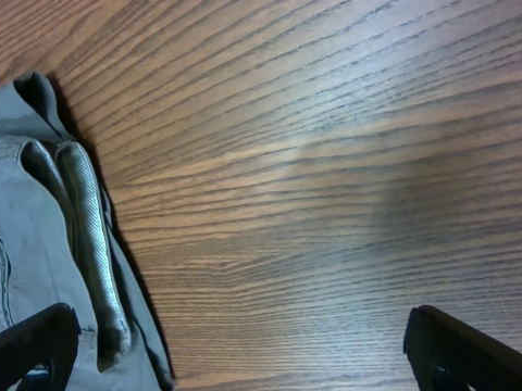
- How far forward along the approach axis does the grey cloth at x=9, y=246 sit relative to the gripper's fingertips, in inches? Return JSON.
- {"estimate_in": 7.3}
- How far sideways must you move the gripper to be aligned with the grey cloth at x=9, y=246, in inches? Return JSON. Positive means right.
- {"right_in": -8.0}
